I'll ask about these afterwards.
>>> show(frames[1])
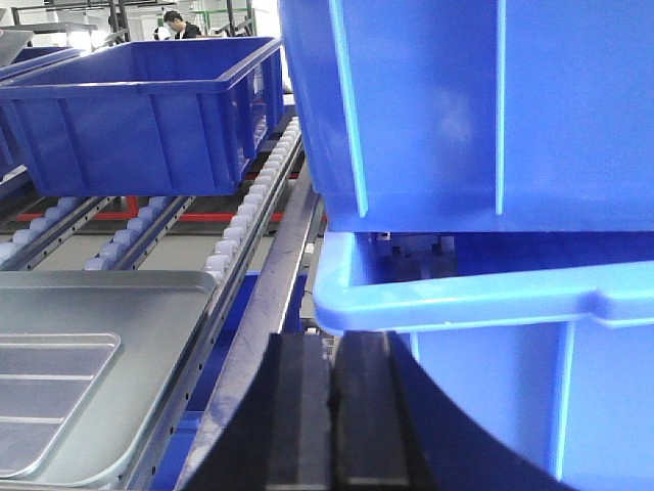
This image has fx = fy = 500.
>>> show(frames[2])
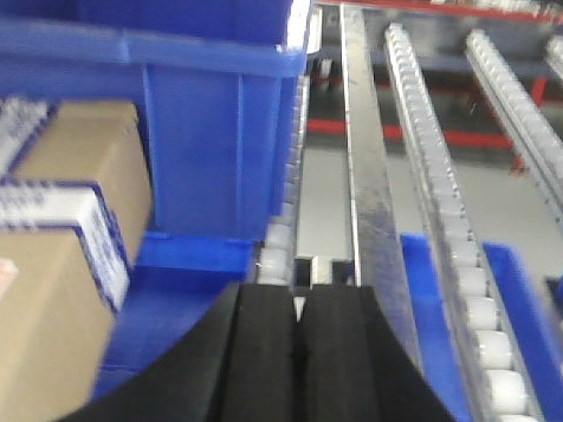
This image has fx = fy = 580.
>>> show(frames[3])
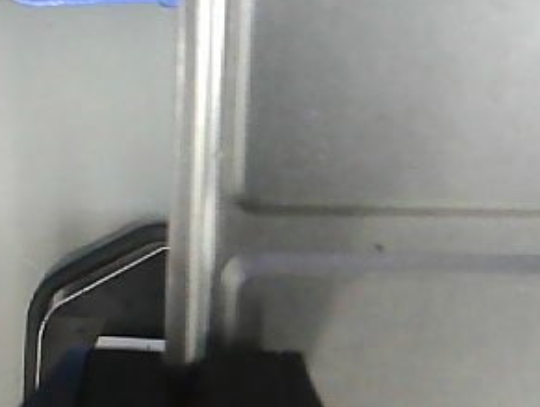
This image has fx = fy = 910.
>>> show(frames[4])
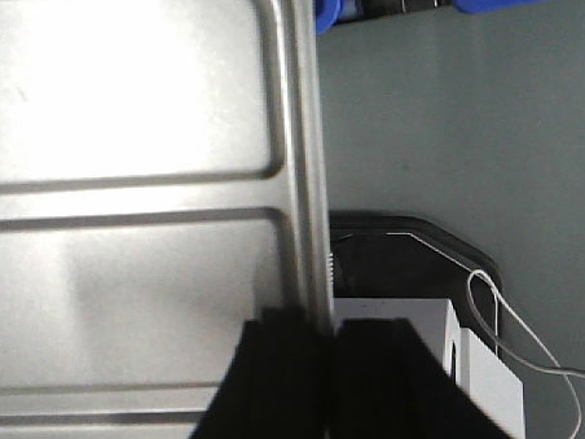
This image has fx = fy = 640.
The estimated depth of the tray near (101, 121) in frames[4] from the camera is 13 centimeters.
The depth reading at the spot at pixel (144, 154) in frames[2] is 43 centimeters.
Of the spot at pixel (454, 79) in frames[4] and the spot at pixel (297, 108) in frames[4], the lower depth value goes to the spot at pixel (297, 108) in frames[4].
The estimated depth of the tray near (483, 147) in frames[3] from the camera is 13 centimeters.
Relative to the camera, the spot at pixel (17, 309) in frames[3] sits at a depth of 100 centimeters.
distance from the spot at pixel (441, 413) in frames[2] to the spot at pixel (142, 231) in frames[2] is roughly 37 centimeters
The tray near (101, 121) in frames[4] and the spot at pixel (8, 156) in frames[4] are 2 centimeters apart.
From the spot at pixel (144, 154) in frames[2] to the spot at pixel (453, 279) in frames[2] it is 27 centimeters.
